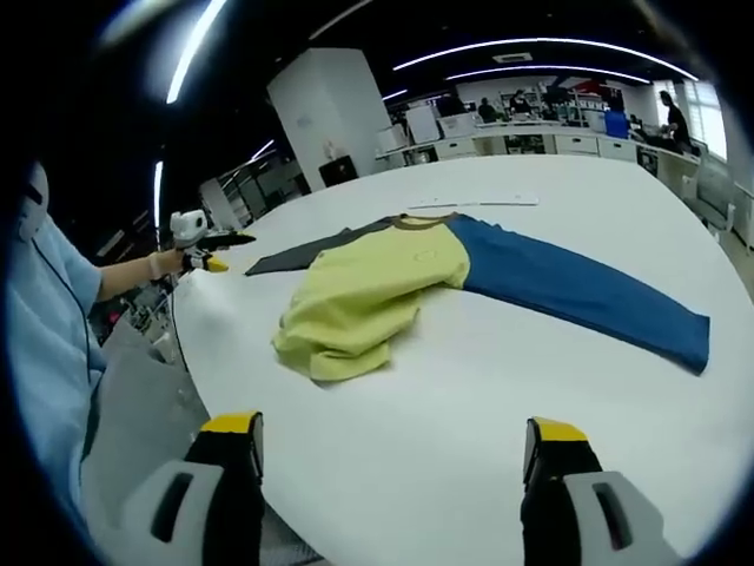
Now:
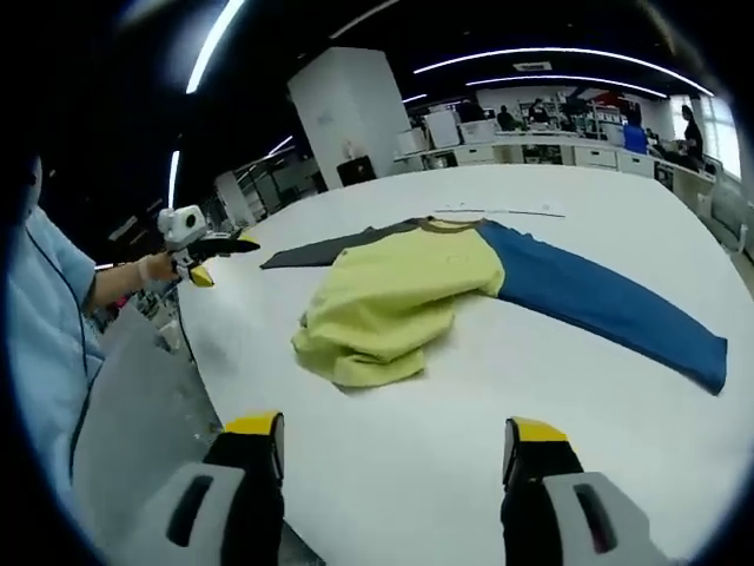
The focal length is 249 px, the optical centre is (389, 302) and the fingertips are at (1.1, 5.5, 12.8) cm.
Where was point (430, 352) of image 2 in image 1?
[396, 344]
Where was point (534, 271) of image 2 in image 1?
[500, 261]
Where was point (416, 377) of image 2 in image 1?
[383, 369]
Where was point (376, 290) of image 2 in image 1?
[346, 289]
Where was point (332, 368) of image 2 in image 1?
[308, 365]
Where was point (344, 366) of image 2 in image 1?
[317, 362]
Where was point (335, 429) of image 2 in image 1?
[311, 421]
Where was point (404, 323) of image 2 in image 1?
[371, 319]
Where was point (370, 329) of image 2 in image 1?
[339, 326]
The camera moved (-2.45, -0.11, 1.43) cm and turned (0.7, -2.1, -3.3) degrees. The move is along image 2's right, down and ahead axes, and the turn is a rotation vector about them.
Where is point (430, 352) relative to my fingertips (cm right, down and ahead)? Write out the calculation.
Match in image 1: (396, 344)
Lens distortion: small
With the camera's turn undone = (396, 344) rotated by (-0.7, 2.1, 3.3) degrees = (403, 348)
Disparity in x = 403 - 430 = -27 px
Pixels from centre = 403 - 389 = 14 px
Depth = (focal length * move right - pixels from centre * move ahead) / disparity = (249 * (-2.45) - 14 * 1.43) / (-27) = (-610.05 - 20.02) / (-27) = -630.07 / (-27) = 23.3 cm
Right of the camera ≈ 4.0 cm
Down from the camera ≈ 4.8 cm
From the fingertips = (right, down, depth) - fingertips = (4.0, 4.8, 23.3) - (1.1, 5.5, 12.8) = (2.9, -0.7, 10.5) cm
Between the fingers? no
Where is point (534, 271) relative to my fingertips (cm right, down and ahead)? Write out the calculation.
Match in image 1: (500, 261)
Lens distortion: too large to triangulate
Estimated depth ≈ 26.5 cm
Right of the camera ≈ 17.6 cm
Down from the camera ≈ -3.7 cm
From the fingertips = (right, down, depth) - fingertips = (17.6, -3.7, 26.5) - (1.1, 5.5, 12.8) = (16.5, -9.2, 13.7) cm
Between the fingers? no
